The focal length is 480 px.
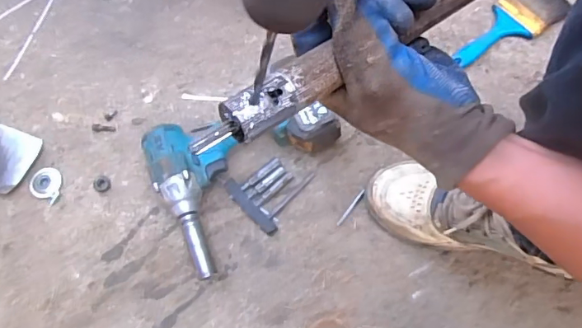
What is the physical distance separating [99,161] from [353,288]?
381 mm

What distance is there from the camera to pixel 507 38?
67.1cm

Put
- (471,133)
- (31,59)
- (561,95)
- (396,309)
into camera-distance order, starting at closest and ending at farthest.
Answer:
1. (561,95)
2. (471,133)
3. (396,309)
4. (31,59)

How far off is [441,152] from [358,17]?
8.9 centimetres

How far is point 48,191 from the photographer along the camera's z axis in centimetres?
65.2

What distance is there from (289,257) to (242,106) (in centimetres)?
39.1

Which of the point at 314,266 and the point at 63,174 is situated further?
the point at 63,174

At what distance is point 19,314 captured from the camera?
0.594 metres

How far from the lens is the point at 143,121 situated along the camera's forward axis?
2.268ft

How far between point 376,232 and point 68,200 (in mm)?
409

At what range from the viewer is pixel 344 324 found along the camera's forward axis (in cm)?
56.8

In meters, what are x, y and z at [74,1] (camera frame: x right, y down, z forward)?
(-0.350, -0.263, 0.783)

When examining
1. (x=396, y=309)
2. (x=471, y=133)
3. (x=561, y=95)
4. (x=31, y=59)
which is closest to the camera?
(x=561, y=95)

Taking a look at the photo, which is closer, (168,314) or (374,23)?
(374,23)

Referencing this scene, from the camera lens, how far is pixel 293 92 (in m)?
0.254

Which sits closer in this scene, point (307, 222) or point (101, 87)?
point (307, 222)

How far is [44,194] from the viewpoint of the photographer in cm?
65.1

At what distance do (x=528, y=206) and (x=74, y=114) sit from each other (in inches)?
24.66

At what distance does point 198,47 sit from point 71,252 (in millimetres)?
339

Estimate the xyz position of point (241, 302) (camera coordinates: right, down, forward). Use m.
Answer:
(-0.061, 0.169, 0.588)

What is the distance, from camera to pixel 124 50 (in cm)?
74.3

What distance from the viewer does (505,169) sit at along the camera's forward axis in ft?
0.901

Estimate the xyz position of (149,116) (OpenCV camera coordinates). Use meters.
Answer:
(-0.203, -0.068, 0.695)
